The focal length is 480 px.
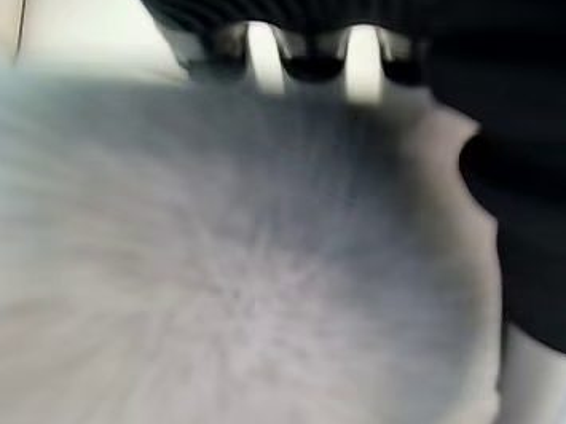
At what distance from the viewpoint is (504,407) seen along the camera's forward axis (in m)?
0.076

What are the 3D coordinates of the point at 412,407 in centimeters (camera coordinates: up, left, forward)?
(-5.1, -3.4, 11.9)

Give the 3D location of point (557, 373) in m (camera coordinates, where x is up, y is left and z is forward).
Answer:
(-0.024, -0.040, 0.063)

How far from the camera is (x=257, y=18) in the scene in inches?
2.96

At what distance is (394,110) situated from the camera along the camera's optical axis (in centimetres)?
13.3

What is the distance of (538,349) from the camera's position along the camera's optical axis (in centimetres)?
6.4

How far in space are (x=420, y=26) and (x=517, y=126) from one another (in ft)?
0.053

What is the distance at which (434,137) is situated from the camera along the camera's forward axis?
0.130 meters

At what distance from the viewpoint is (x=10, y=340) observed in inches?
5.46

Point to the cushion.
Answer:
(166, 337)

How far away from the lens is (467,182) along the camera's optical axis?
0.195 ft

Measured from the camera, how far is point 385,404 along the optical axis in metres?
0.120
